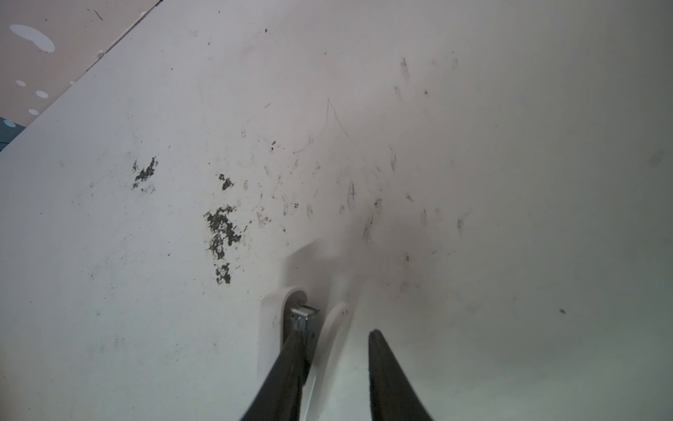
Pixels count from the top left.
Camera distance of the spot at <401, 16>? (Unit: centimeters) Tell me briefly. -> Looks like 13.8 cm.
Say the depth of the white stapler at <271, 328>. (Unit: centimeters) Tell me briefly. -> Around 10.6 cm.
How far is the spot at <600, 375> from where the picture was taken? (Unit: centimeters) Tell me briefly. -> Somewhere near 9.0 cm.
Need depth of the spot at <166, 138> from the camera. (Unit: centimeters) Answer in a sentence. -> It's 18.3 cm away.
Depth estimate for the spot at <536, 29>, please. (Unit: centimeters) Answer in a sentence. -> The camera is 11.6 cm from the spot at <536, 29>.
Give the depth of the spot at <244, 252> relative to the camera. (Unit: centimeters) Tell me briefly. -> Somewhere near 14.6 cm.
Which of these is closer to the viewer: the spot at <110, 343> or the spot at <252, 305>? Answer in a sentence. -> It's the spot at <252, 305>.
